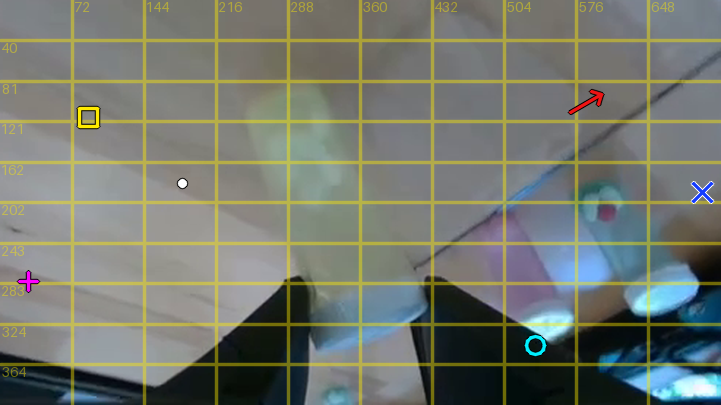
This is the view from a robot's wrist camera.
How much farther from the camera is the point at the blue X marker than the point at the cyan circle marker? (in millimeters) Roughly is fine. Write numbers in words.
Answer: one hundred eighty-four millimetres
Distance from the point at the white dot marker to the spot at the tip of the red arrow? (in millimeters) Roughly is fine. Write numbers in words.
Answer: one hundred sixty-four millimetres
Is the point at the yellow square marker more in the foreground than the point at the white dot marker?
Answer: yes
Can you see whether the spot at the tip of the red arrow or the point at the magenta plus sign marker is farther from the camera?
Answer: the point at the magenta plus sign marker
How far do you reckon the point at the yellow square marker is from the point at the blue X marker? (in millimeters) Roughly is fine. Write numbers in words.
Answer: two hundred ninety-three millimetres
